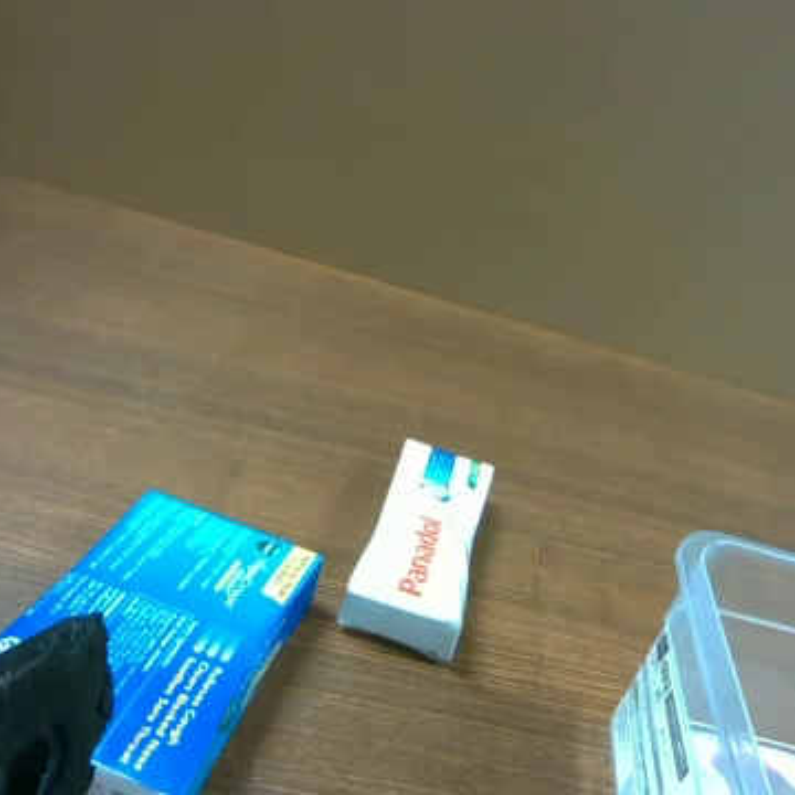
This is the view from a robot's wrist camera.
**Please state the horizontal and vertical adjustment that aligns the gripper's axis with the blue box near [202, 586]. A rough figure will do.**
left 0.09 metres, down 0.10 metres

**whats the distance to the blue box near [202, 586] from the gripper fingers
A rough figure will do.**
0.19 metres

